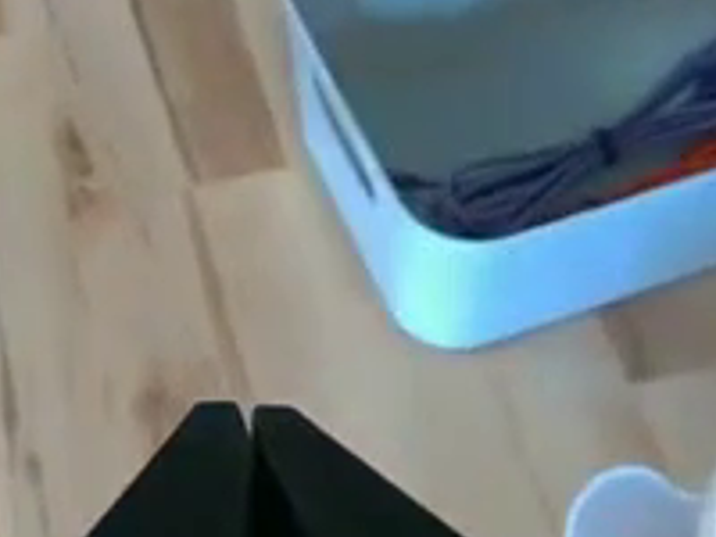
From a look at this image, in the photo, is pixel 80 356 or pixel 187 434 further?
pixel 80 356

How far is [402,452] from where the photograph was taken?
15.82 inches

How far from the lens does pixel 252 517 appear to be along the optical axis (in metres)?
0.087

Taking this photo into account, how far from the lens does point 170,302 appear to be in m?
0.428

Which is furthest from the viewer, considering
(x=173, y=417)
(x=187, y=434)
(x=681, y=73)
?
(x=681, y=73)

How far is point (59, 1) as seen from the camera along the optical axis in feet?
1.666

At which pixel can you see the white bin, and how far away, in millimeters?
(671, 51), 484 millimeters

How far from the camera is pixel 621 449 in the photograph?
0.407 metres

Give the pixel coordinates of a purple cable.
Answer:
(610, 152)

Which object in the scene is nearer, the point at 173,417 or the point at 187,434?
the point at 187,434

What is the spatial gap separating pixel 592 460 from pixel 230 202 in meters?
0.162

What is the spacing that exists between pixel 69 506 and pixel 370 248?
5.43 inches

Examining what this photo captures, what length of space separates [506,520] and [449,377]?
5.4 cm

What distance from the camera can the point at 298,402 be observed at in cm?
40.9

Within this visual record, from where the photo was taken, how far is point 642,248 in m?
0.395

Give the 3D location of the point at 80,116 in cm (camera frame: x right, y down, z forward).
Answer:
(-11.6, -6.4, 47.3)

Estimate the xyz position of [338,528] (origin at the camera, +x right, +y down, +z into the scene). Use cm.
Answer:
(-0.2, 1.8, 8.0)

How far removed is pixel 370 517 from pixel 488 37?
414 millimetres

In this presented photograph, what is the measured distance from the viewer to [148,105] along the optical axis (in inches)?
18.80
